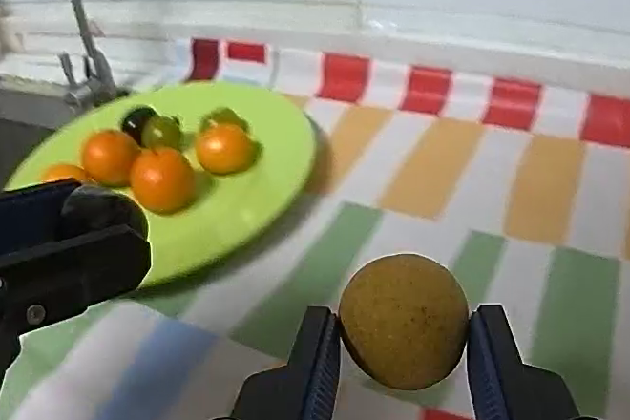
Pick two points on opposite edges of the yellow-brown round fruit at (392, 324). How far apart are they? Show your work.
True size ≈ 2.5 cm
Opposite edges: (346, 337), (466, 306)
Apparent size = √((466 − 346)² + (337 − 306)²) = 124 px
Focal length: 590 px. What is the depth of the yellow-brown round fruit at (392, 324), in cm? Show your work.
Distance = focal length × true size ÷ apparent size = 590 × 2.5 ÷ 124 = 11.9 cm
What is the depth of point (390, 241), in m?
0.318
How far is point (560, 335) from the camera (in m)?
0.259
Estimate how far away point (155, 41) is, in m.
0.527
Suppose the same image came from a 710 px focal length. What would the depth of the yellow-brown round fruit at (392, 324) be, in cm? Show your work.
Distance = focal length × true size ÷ apparent size = 710 × 2.5 ÷ 124 = 14.3 cm
